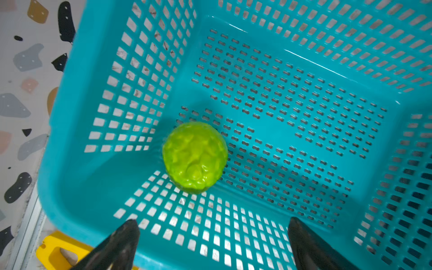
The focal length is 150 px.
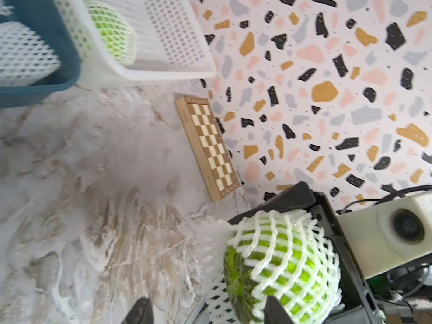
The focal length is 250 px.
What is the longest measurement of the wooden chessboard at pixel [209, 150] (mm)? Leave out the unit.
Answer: 239
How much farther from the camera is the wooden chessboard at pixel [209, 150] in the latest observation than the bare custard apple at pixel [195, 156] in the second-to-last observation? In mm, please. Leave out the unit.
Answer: 442
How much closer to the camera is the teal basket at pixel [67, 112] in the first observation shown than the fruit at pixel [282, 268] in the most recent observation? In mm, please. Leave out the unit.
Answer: 44
